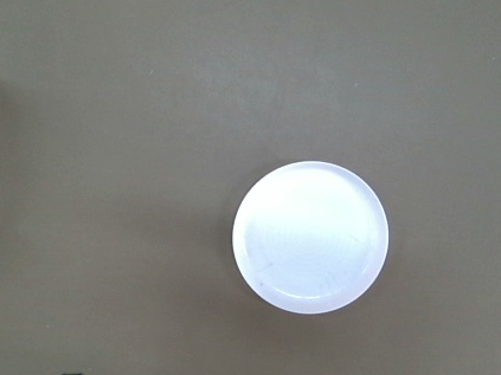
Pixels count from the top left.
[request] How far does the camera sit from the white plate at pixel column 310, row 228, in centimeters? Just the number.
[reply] 55.7
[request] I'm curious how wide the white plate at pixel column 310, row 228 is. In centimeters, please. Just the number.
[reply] 18.5
